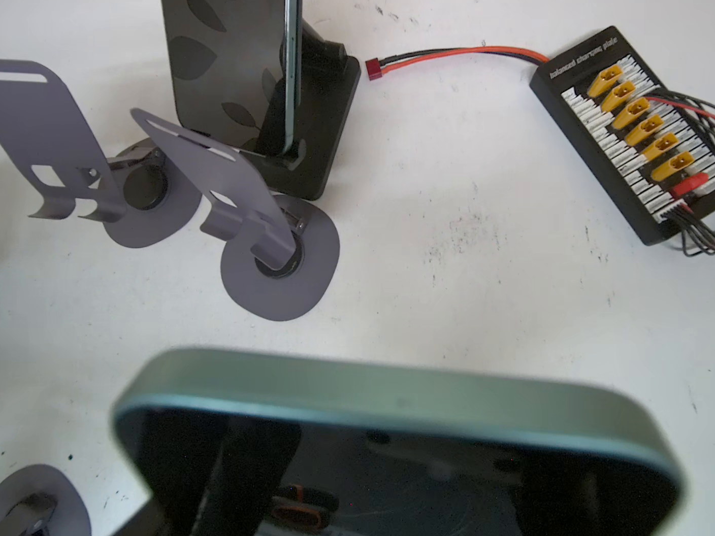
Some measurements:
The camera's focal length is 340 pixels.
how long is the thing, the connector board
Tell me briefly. About 14.0 centimetres.
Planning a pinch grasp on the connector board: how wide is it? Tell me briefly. Something like 6.8 centimetres.
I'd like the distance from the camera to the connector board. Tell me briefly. Approximately 23.0 centimetres.
